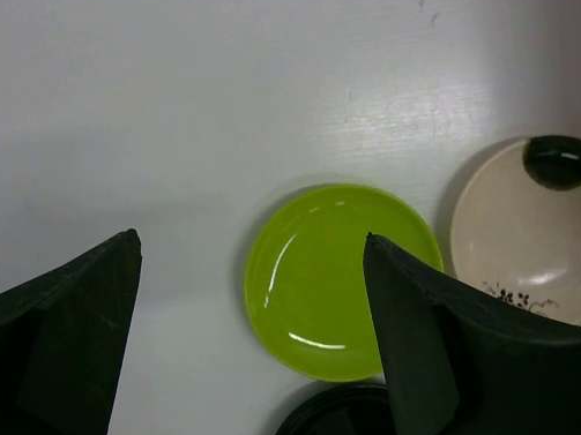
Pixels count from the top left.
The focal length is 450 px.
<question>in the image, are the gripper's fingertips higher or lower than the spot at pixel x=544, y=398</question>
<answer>Higher.</answer>
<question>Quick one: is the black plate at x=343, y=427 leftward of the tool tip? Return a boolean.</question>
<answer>False</answer>
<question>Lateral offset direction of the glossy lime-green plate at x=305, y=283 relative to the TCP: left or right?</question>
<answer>Right.</answer>
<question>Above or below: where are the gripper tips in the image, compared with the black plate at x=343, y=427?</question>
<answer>Above.</answer>
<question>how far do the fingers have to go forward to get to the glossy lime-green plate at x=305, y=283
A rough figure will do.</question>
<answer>3in.</answer>
